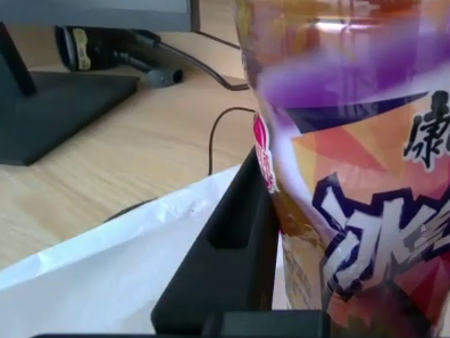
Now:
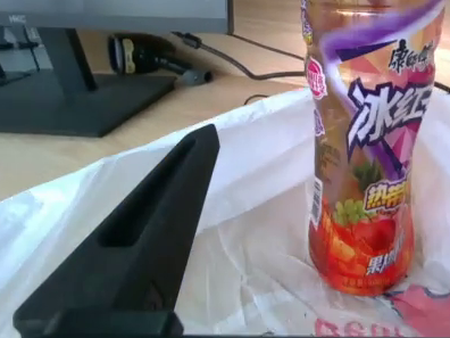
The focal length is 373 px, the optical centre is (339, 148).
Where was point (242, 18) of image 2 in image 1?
[216, 6]
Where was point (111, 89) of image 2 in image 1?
[55, 93]
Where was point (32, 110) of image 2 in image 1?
out of view
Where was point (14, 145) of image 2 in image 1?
out of view
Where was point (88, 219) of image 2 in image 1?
out of view
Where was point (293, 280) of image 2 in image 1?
out of view
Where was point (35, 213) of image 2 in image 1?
out of view
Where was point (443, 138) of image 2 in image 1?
out of view
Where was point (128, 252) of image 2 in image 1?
on the gripper
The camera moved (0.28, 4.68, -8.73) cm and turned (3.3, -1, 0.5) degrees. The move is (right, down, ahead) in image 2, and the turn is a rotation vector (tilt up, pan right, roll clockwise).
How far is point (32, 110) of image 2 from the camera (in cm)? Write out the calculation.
Same point in image 1: out of view, so can't triangulate
Depth by eye ~ 44.4 cm
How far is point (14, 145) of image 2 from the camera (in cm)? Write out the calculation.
Same point in image 1: out of view, so can't triangulate
Depth by eye ~ 39.1 cm
